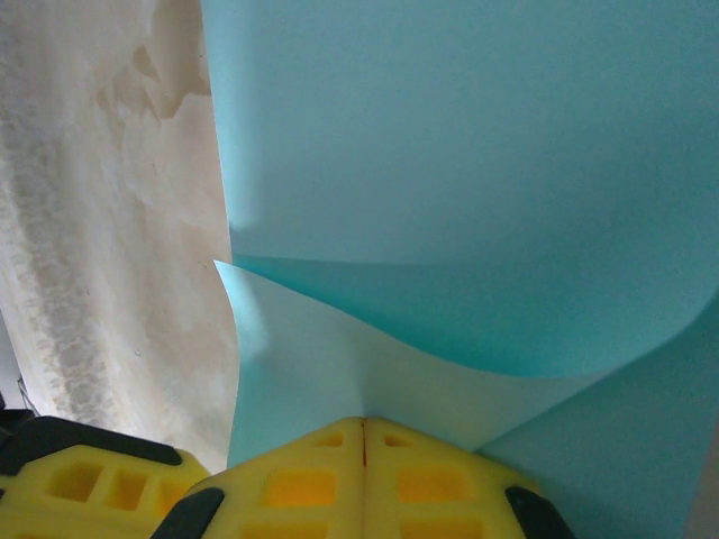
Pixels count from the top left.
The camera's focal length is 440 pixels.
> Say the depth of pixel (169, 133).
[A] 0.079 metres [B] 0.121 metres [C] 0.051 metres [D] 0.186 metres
B
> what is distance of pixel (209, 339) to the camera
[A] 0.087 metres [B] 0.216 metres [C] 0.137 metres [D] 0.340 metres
C
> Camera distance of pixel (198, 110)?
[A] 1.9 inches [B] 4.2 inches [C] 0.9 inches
B
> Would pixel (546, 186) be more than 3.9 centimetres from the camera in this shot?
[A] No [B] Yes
B
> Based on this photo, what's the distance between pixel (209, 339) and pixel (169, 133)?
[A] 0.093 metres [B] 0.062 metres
B
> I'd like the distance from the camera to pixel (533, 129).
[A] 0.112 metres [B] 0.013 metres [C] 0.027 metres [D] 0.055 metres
D
